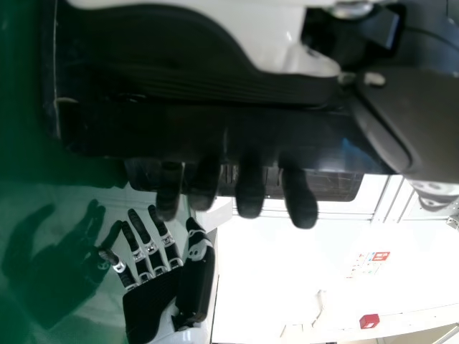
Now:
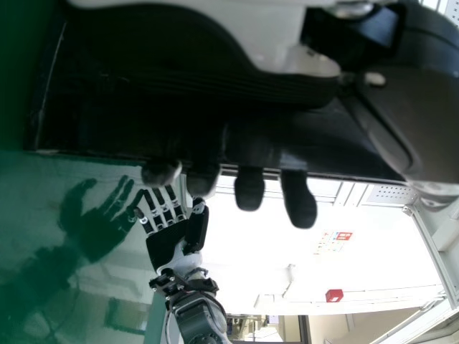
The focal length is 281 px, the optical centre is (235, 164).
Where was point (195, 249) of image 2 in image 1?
[193, 321]
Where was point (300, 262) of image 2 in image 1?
[332, 287]
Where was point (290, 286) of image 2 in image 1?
[321, 314]
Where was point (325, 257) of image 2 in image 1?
[359, 280]
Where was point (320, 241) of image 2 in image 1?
[354, 264]
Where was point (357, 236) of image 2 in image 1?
[395, 255]
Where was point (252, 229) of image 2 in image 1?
[276, 254]
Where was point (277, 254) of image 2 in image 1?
[305, 279]
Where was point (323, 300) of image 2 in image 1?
[357, 327]
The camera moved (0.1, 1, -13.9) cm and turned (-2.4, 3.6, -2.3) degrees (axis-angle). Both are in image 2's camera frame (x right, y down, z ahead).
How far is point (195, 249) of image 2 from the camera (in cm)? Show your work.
Same point in image 1: (193, 321)
Lens distortion: too large to triangulate
Depth ≈ 35.1 cm
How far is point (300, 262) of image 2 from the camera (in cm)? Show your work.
Same point in image 1: (332, 287)
Lens distortion: too large to triangulate
Depth ≈ 105.2 cm
